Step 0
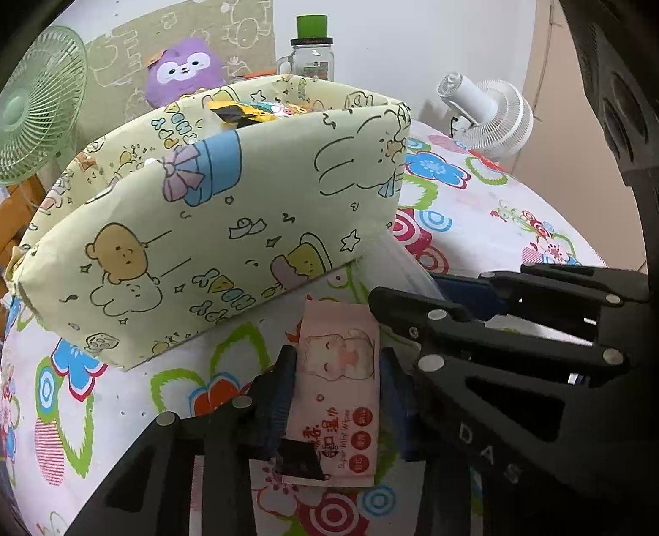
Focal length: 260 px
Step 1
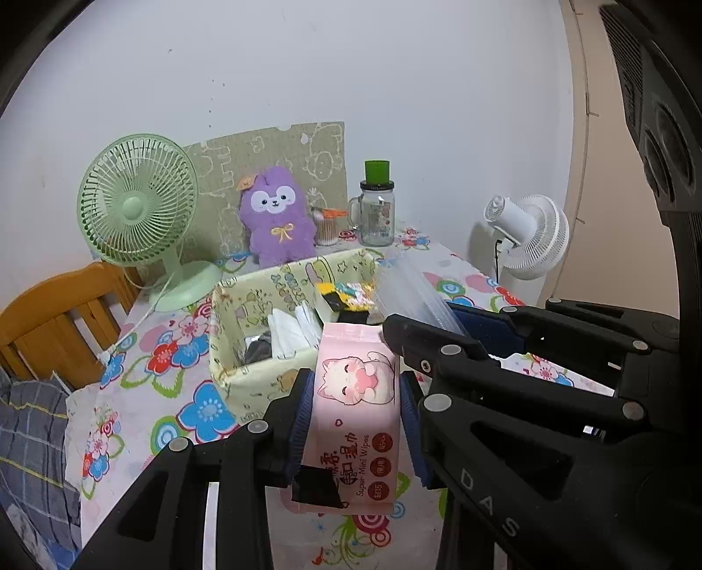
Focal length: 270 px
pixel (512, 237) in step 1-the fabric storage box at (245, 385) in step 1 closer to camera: The fabric storage box at (245, 385) in step 1
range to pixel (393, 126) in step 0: 9.7 cm
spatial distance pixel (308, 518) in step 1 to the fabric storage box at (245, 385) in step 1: 12.7 cm
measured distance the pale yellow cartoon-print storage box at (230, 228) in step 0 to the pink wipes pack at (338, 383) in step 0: 8.0 cm
